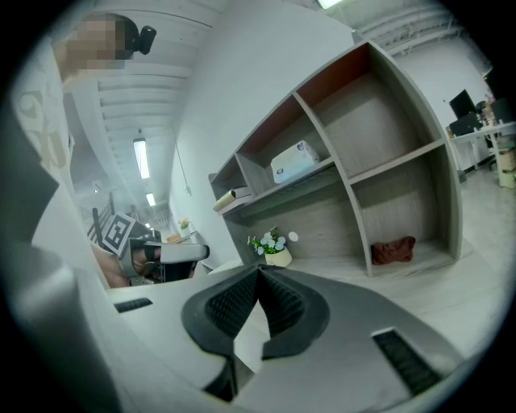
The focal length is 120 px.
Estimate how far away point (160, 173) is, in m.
2.54
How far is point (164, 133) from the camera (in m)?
1.68
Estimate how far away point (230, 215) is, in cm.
72.3
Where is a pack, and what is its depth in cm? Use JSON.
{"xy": [296, 160], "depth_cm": 33.9}
